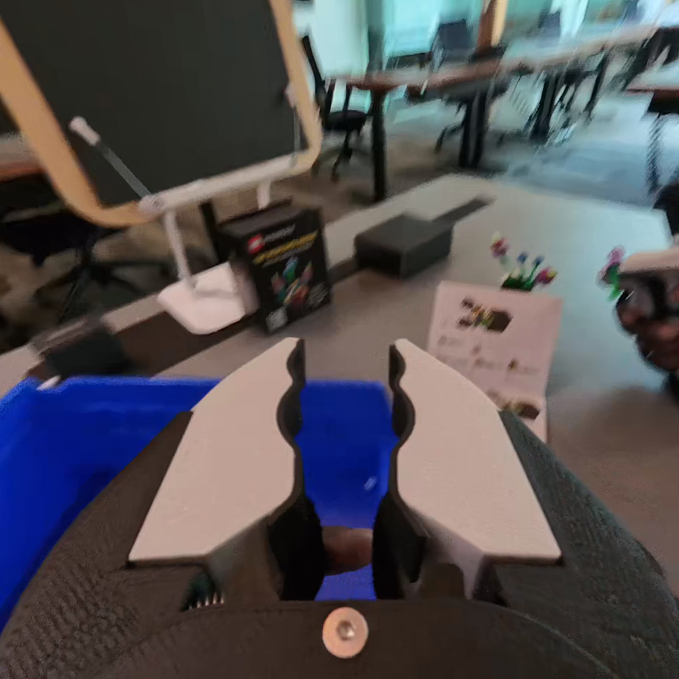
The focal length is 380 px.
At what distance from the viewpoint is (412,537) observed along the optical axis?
0.218ft

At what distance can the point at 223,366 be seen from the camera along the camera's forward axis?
0.45 metres

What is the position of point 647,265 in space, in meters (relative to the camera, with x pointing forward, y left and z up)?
(0.285, -0.232, 0.052)

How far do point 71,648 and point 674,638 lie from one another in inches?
3.24

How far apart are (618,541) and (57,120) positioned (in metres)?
0.51

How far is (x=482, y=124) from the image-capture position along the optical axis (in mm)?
3200

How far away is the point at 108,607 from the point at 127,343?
518mm

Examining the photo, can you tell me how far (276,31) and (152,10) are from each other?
14.7cm

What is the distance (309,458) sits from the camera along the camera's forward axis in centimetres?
30.8

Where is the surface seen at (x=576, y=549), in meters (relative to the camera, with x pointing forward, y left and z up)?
(0.059, -0.039, -0.035)

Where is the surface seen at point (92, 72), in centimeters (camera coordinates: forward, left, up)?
(39.5, 23.6, 25.0)

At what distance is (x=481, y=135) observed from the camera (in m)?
3.25

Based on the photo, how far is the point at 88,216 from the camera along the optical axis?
410mm

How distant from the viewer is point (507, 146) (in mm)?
3721

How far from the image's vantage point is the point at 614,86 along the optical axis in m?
4.87

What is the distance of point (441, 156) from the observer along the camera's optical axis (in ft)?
12.17

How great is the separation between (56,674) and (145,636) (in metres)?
0.01
